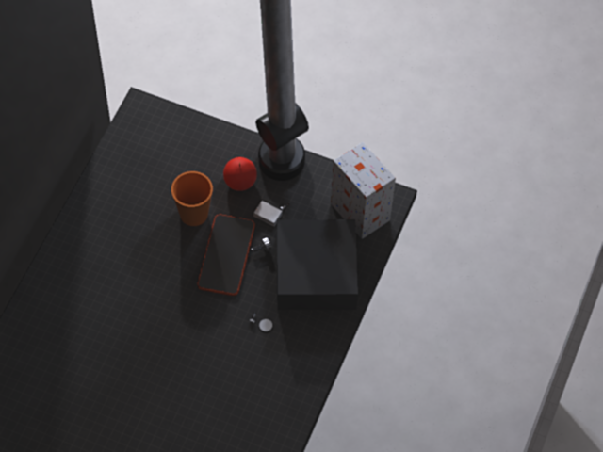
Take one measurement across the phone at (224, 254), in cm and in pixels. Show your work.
Actual span ≈ 7.5 cm
Opposite edges: (206, 250), (246, 259)
Span in pixels = sqrt((246 - 206)^2 + (259 - 250)^2) = 41 px
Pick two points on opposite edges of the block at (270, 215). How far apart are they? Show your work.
Actual span ≈ 4.4 cm
Opposite edges: (257, 208), (278, 219)
Span in pixels = sqrt((278 - 257)^2 + (219 - 208)^2) = 24 px
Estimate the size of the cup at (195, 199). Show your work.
Actual span ≈ 10.0 cm
Opposite edges: (186, 172), (203, 222)
Span in pixels = sqrt((203 - 186)^2 + (222 - 172)^2) = 53 px
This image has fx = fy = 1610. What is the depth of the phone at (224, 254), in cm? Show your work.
Distance from the camera = focal length * actual span / span in pixels = 1610 * 7.5 / 41 = 294.5 cm
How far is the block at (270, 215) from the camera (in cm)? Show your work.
Distance from the camera = focal length * actual span / span in pixels = 1610 * 4.4 / 24 = 295.2 cm
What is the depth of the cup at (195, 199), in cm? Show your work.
Distance from the camera = focal length * actual span / span in pixels = 1610 * 10.0 / 53 = 303.8 cm
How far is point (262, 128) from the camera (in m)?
2.94
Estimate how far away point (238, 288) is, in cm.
291.9
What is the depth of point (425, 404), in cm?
354.1
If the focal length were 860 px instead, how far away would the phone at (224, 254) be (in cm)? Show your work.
Distance from the camera = focal length * actual span / span in pixels = 860 * 7.5 / 41 = 157.3 cm
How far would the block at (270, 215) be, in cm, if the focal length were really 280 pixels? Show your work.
Distance from the camera = focal length * actual span / span in pixels = 280 * 4.4 / 24 = 51.3 cm
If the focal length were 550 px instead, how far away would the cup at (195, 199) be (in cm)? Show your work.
Distance from the camera = focal length * actual span / span in pixels = 550 * 10.0 / 53 = 103.8 cm
